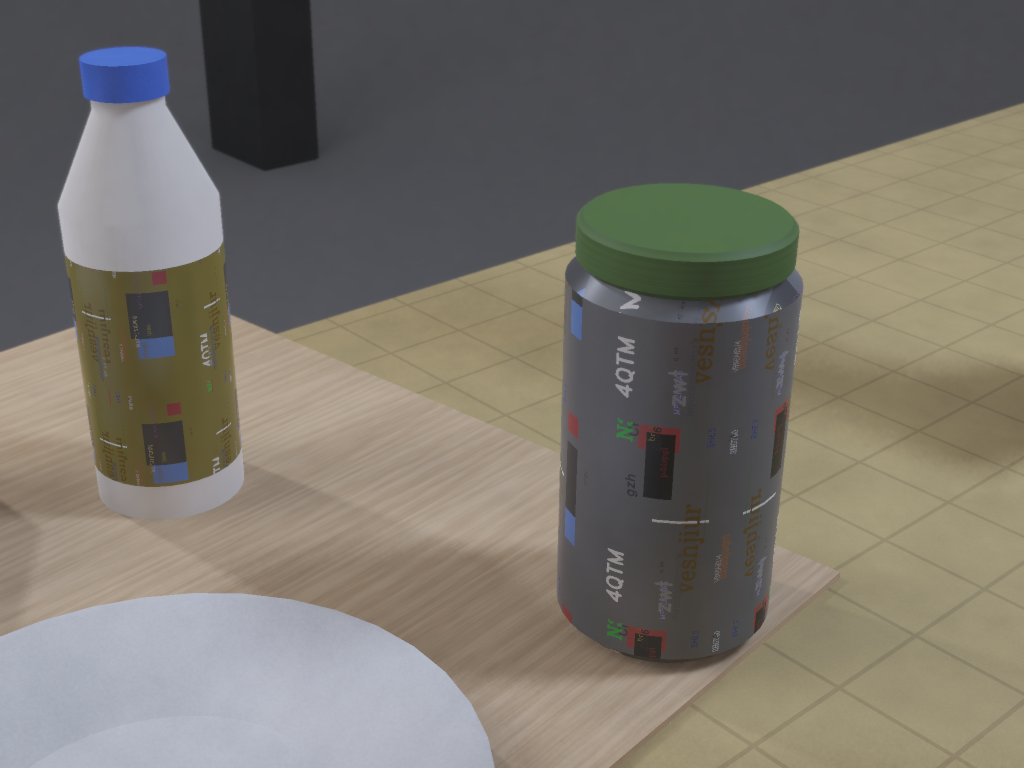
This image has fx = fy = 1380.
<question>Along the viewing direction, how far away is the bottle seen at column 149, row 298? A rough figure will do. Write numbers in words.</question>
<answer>fifty centimetres</answer>
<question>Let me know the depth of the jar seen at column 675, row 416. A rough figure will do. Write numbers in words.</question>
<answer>forty-two centimetres</answer>
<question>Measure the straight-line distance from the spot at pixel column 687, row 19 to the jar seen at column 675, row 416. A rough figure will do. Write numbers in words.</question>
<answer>four hundred fifteen centimetres</answer>
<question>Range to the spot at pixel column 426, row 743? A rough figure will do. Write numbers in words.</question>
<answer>forty-one centimetres</answer>
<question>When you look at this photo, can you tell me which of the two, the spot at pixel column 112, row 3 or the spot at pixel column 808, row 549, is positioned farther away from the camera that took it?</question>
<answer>the spot at pixel column 112, row 3</answer>
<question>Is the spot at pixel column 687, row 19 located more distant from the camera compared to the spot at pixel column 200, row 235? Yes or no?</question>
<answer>yes</answer>
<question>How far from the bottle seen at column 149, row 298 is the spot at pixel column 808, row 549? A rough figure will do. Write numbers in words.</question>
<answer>twenty-seven centimetres</answer>
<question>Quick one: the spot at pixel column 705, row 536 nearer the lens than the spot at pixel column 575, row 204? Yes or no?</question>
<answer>yes</answer>
